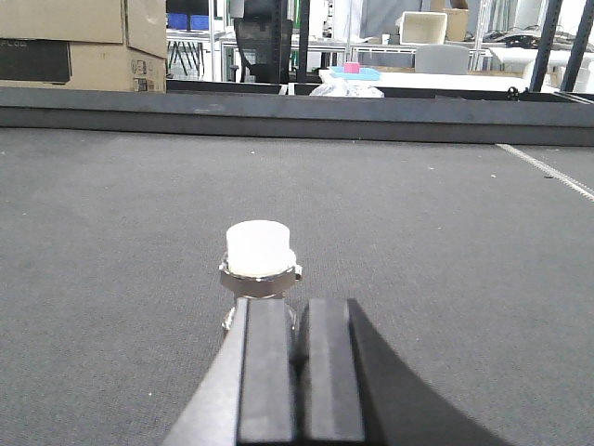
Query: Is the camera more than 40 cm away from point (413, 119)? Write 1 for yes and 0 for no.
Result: 1
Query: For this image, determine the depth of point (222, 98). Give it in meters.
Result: Point (222, 98) sits about 0.898 m away.
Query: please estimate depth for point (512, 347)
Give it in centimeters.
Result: It's roughly 35.8 cm from the lens.
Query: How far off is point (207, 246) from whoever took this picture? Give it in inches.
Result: Maybe 19.6 in.
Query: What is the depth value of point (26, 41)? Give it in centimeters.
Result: Estimated at 86.5 cm.
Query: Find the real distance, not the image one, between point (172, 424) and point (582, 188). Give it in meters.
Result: Approximately 0.674 m.
